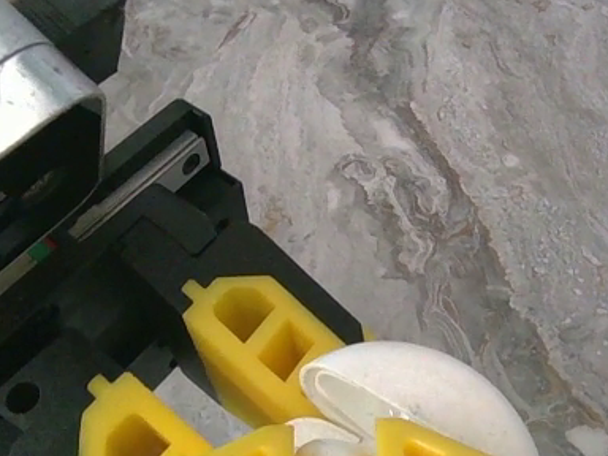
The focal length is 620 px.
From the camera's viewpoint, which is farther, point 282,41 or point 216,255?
point 282,41

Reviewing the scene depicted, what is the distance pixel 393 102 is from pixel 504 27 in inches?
4.50

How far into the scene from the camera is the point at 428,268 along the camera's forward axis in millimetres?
353

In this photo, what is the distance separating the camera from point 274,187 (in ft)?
1.345

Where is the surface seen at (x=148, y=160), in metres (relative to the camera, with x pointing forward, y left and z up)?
(0.150, 0.037, 0.016)

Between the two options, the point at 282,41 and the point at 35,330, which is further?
the point at 282,41

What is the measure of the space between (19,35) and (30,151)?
14 mm

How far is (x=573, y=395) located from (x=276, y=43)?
0.347m

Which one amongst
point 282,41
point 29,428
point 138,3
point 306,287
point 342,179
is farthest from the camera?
point 138,3

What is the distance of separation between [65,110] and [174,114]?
0.077 meters

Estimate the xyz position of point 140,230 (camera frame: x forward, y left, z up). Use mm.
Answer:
(133, 35, 0)

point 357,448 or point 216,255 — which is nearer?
point 357,448

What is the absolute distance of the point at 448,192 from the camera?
38.3 cm

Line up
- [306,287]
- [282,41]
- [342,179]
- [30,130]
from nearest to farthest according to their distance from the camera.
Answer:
[30,130]
[306,287]
[342,179]
[282,41]

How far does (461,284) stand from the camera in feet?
1.127

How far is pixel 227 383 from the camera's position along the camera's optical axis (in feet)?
0.455

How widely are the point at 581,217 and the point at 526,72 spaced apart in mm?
133

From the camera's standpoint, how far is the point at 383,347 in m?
0.110

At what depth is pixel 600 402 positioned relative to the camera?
29.1cm

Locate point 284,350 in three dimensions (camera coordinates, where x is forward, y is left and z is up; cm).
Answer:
(13.2, 0.4, -2.6)

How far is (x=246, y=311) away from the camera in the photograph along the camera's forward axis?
135 millimetres

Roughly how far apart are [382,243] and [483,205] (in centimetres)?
6.7

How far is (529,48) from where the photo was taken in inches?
17.68
